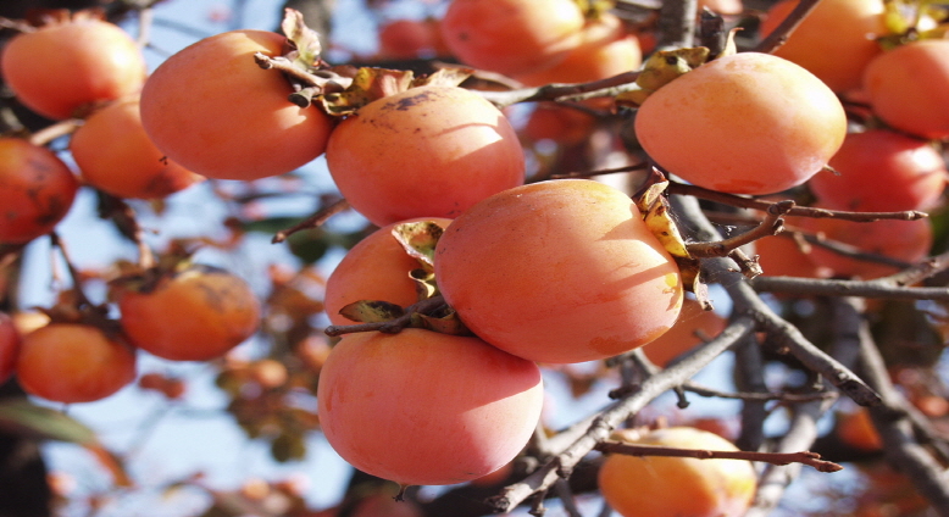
The estimated depth of the dried leaf at 662,72 from the camera is 37.3 cm.
Ranking the spot at 294,149 and the persimmon at 559,272 by depth, the farther comes out as the spot at 294,149.
The camera is separated from the spot at 481,161 by 36.7 cm.
Looking through the camera, the spot at 189,140 is about 37.2 cm away.
In camera coordinates, the spot at 179,90 has a depth of 36.9 cm.
